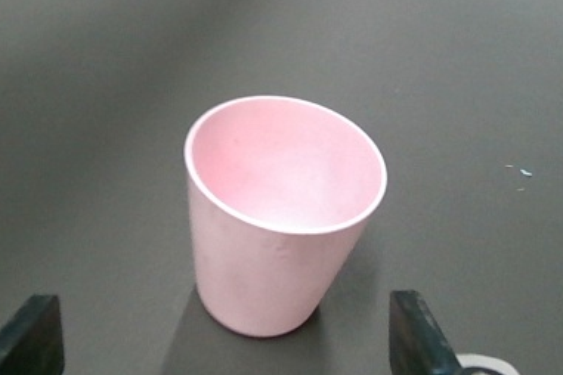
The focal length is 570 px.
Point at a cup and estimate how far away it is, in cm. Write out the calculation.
Location: (287, 179)
Opposite edges: (280, 97), (299, 325)
Size in the image = √((299 − 280)² + (325 − 97)²) = 229 px
Real size ≈ 9.6 cm
Distance from the camera = focal length × real size / size in the image = 570 × 9.6 / 229 = 23.9 cm
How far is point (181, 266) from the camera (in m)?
0.266
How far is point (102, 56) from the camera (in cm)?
39.5
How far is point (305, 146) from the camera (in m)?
0.248
